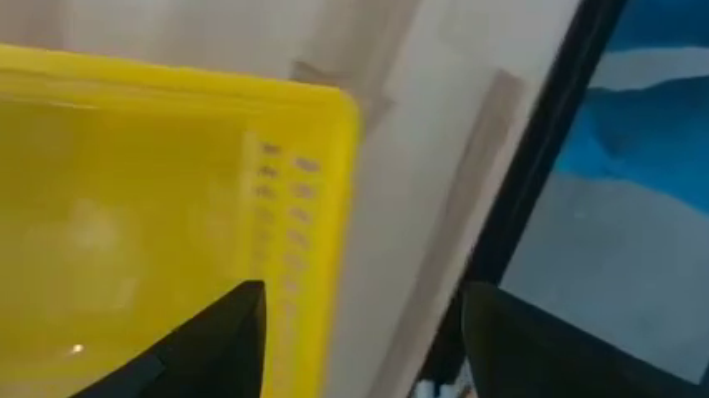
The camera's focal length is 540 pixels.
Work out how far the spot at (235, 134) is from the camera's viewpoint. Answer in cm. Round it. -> 19 cm
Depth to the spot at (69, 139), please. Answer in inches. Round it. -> 6 in
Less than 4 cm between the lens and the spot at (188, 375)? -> No
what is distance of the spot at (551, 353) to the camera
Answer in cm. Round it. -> 7 cm
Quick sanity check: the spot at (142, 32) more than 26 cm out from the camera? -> No
